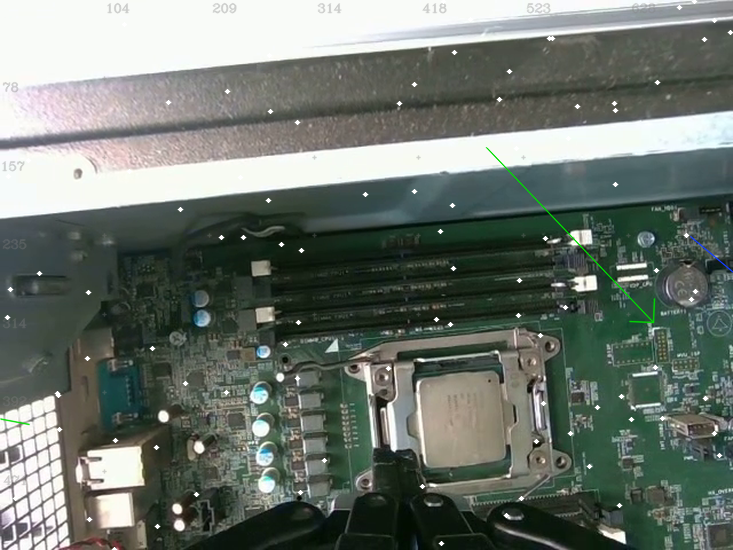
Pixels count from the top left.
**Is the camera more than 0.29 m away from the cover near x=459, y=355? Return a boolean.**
False

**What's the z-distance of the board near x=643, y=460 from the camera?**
0.217 m.

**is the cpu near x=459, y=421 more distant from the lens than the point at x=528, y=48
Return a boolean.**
True

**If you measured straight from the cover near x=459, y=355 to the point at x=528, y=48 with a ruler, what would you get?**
0.162 m.

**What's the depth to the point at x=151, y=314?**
0.214 m.

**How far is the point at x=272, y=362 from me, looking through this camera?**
0.214 m.

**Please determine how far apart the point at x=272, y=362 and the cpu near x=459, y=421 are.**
0.091 m.

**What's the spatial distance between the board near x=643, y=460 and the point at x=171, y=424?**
0.228 m.

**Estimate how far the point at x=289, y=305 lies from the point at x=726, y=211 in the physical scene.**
0.217 m.

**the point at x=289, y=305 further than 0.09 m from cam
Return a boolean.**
True

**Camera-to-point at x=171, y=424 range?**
0.214 m.

